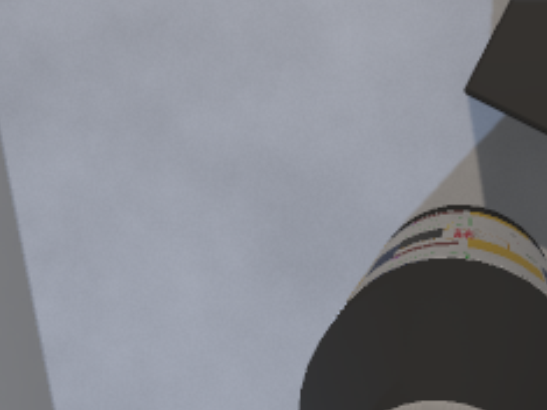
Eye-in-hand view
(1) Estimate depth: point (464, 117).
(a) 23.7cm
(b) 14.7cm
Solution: a
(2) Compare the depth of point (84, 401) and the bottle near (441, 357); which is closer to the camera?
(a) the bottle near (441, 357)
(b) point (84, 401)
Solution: a
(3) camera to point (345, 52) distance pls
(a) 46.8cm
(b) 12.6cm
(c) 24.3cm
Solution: c
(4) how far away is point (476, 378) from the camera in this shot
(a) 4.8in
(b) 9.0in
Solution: a
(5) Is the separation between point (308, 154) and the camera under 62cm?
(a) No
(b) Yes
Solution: b
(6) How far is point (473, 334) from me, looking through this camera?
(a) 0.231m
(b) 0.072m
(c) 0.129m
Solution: c
